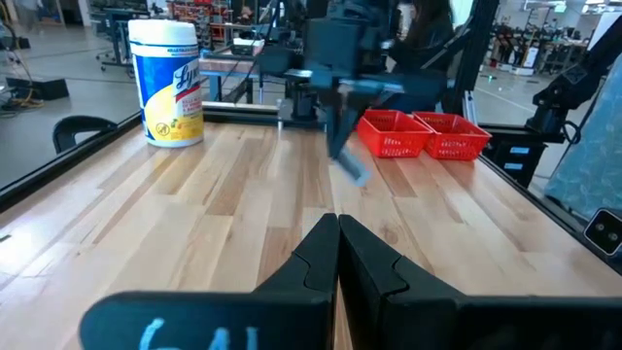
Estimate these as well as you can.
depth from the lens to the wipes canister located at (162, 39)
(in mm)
501 millimeters

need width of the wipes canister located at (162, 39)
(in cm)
10.3 centimeters

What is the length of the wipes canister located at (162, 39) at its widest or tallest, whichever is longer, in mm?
210 millimeters

